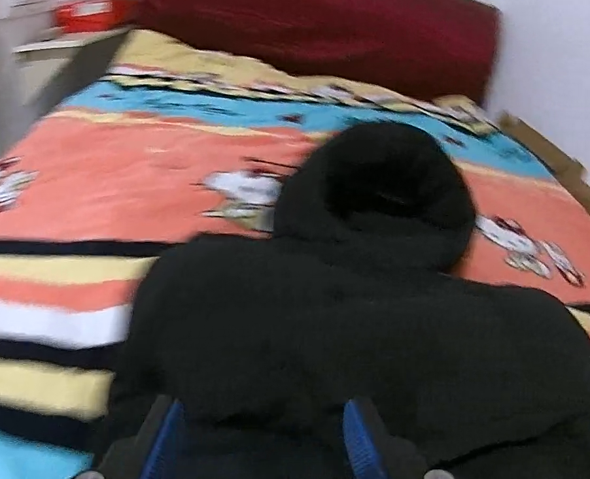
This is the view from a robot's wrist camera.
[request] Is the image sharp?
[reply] No, it's somewhat blurry
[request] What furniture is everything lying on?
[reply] Bed
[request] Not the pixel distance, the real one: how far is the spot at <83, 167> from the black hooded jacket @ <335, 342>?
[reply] about 57.2 cm
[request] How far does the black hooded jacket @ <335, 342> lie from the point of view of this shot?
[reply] about 30.0 cm
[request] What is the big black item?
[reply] A hooded jacket
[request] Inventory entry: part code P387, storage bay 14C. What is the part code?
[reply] P387
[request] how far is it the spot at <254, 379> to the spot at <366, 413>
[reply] about 18.5 cm
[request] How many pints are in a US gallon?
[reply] There are 8 US pints in a US gallon.
